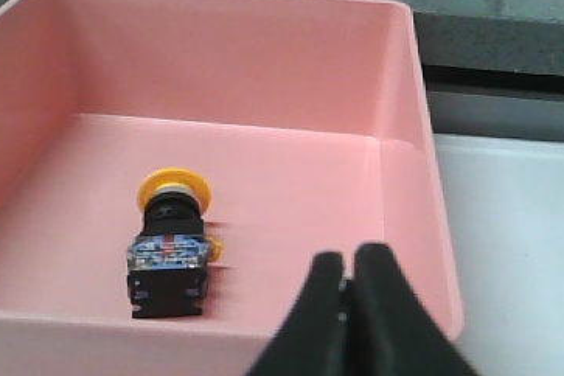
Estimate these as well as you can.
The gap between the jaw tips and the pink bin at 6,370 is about 16.0 cm.
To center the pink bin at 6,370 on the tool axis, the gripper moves 10.4 cm to the left and 8.5 cm down.
